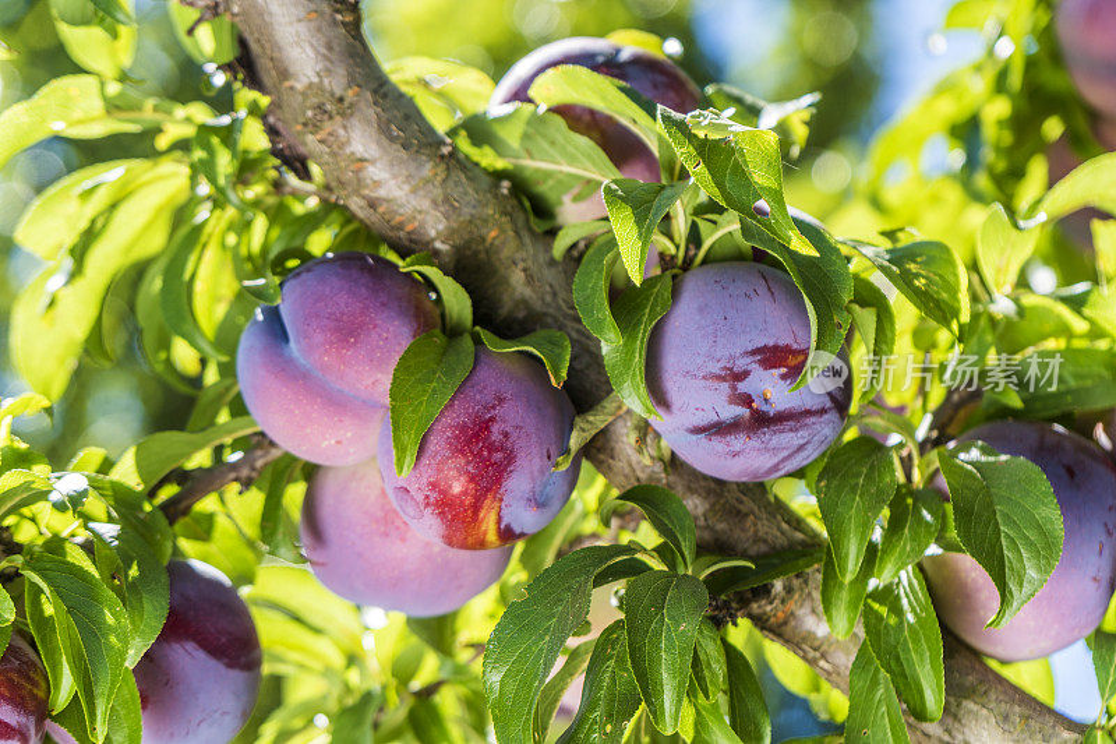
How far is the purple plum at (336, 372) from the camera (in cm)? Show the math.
Edges: (379, 256), (284, 451)
Actual size ≈ 5.0 cm
Size in the image = √((379 - 284)² + (451 - 256)²) = 217 px
Focal length ≈ 6100 px
Distance = focal length · actual size / size in the image = 6100 · 5.0 / 217 = 140.6 cm
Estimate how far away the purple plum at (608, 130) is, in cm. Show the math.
Edges: (489, 110), (702, 95)
Actual size ≈ 5.0 cm
Size in the image = √((702 - 489)² + (110 - 95)²) = 214 px
Distance = focal length · actual size / size in the image = 6100 · 5.0 / 214 = 142.5 cm
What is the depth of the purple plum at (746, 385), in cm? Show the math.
Edges: (748, 262), (748, 482)
Actual size ≈ 5.0 cm
Size in the image = 482 - 262 = 220 px
Distance = focal length · actual size / size in the image = 6100 · 5.0 / 220 = 138.6 cm
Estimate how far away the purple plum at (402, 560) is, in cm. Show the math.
Edges: (314, 473), (491, 585)
Actual size ≈ 4.9 cm
Size in the image = √((491 - 314)² + (585 - 473)²) = 209 px
Distance = focal length · actual size / size in the image = 6100 · 4.9 / 209 = 143.0 cm
